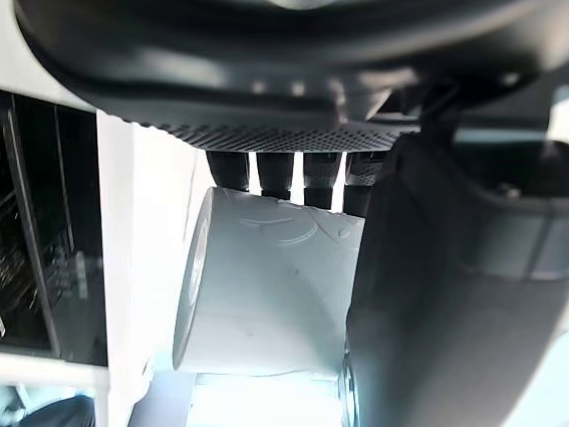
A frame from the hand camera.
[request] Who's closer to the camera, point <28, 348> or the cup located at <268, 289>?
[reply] cup located at <268, 289>
